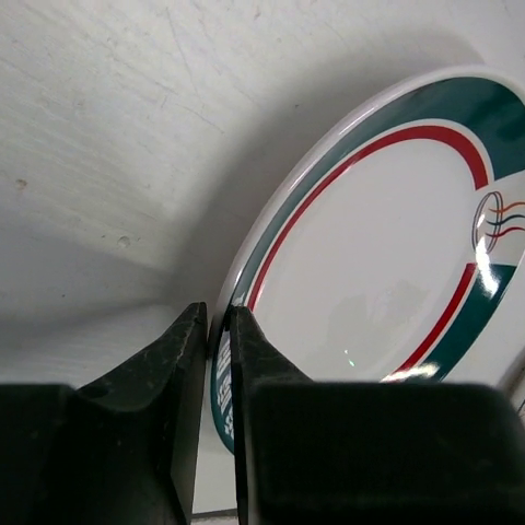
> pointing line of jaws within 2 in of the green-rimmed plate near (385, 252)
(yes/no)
no
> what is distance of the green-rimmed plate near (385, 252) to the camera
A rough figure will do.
approximately 8 in
